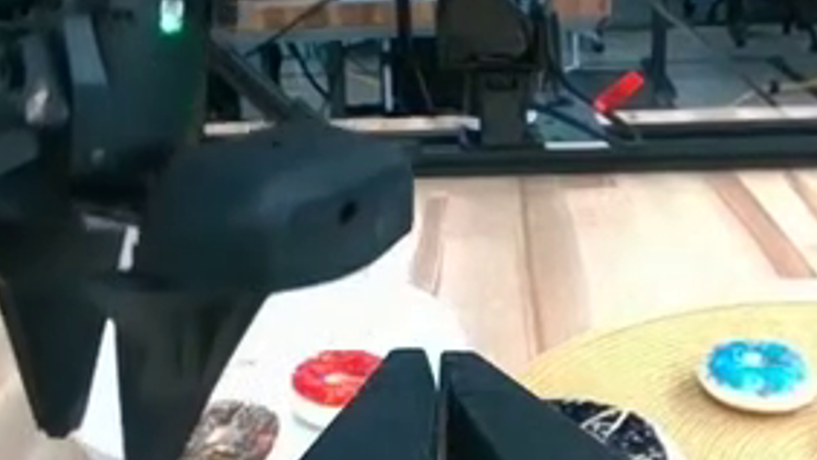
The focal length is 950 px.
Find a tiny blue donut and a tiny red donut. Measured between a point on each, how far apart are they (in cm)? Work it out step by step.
Tiny blue donut: at (754, 365), depth ≈ 42.7 cm
Tiny red donut: at (328, 377), depth ≈ 43.4 cm
Difference across the image ≈ 19.4 cm
Depth difference = 43.4 - 42.7 = 0.7 cm
Total distance = √(difference across the image² + depth difference²) = √(19.4² + 0.7²) = 19.4 cm
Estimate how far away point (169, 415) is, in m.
0.27
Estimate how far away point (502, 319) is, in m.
0.52
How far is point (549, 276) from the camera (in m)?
0.57
